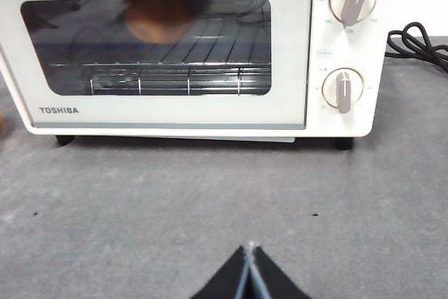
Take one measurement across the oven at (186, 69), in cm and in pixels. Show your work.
True span ~ 35.9 cm
Endpoints: (0, 69), (381, 69)
Span in the image = 381 - 0 = 381 px
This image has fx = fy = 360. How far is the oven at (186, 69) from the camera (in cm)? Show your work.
Depth = focal length * true span / span in the image = 360 * 35.9 / 381 = 33.9 cm
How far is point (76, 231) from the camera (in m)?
0.306
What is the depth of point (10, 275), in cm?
27.0
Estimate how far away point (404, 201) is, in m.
0.325
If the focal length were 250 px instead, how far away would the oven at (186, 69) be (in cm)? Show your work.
Depth = focal length * true span / span in the image = 250 * 35.9 / 381 = 23.6 cm
